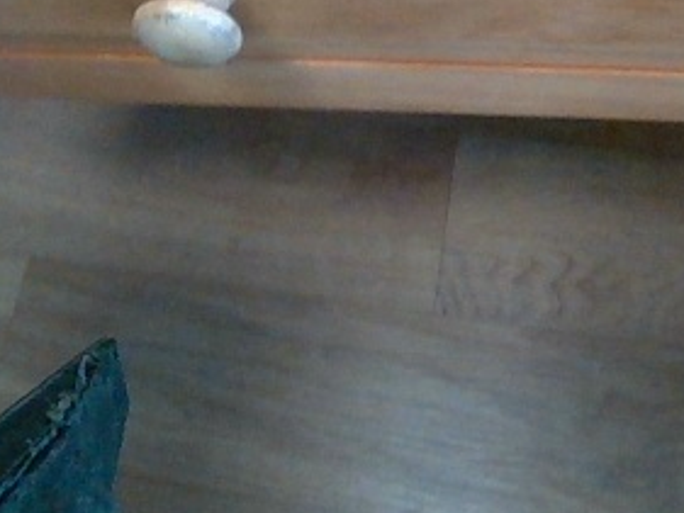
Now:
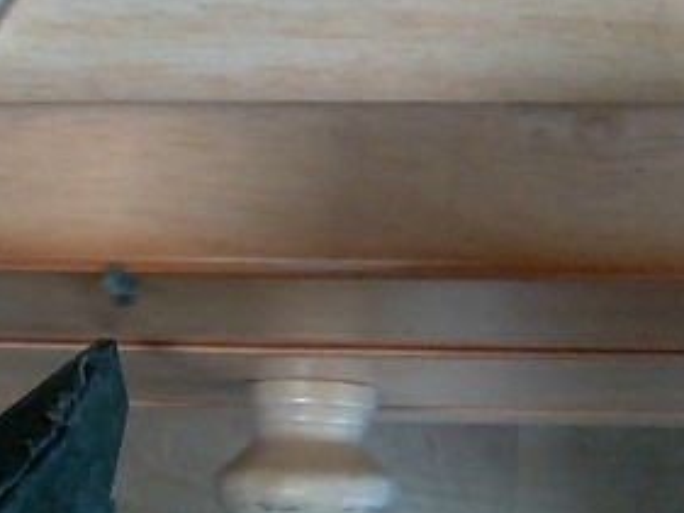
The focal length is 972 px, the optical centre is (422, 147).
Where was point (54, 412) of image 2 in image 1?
on the gripper
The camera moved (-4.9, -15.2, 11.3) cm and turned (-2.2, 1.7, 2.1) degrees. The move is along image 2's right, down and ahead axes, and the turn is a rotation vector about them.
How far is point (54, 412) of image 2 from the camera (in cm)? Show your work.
Same point in image 1: it moves with the camera, so can't triangulate
Depth by eye ≈ 8.4 cm
